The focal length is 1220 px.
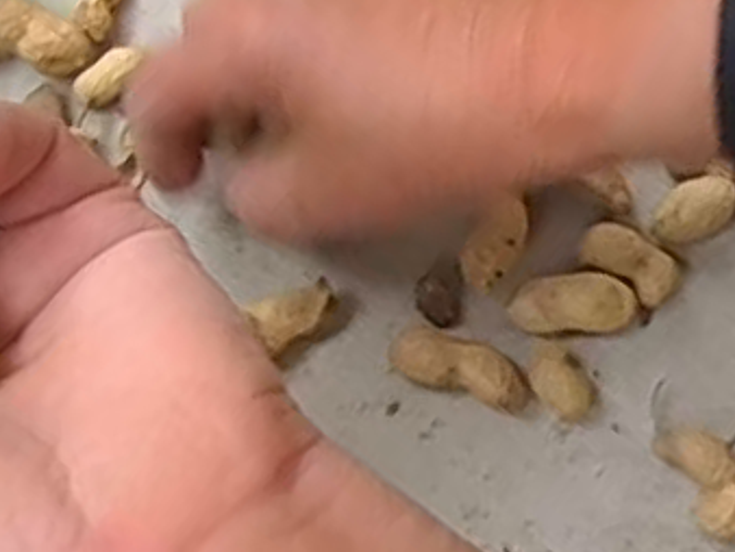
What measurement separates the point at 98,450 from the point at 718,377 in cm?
22.6

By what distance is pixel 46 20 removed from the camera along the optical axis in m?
0.349

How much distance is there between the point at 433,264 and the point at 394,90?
0.096 m

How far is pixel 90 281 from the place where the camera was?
7.38 inches

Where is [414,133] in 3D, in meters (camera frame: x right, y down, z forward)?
(0.010, -0.031, 0.260)

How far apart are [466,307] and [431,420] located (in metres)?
0.033

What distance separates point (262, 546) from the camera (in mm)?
158

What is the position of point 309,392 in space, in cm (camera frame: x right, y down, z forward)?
(-1.6, 3.2, 34.3)

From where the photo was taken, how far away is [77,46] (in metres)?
0.351

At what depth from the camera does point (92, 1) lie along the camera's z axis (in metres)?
0.355

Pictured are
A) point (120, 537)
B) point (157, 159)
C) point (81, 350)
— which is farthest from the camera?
point (157, 159)

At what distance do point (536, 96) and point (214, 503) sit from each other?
0.125m

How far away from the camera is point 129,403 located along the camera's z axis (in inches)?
6.48

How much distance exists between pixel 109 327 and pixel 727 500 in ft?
0.672

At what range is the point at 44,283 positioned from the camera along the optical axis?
19.4cm

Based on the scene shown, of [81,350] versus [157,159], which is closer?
[81,350]

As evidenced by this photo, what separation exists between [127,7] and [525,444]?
174 millimetres

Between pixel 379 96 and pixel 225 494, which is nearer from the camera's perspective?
pixel 225 494

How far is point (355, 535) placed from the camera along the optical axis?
16.6 cm

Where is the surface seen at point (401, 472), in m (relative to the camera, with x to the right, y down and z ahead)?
(0.009, 0.054, 0.339)

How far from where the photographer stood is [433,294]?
1.114 ft

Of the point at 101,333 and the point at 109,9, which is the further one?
the point at 109,9

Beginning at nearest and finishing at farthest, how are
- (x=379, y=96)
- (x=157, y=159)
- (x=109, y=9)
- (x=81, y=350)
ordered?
(x=81, y=350) → (x=379, y=96) → (x=157, y=159) → (x=109, y=9)
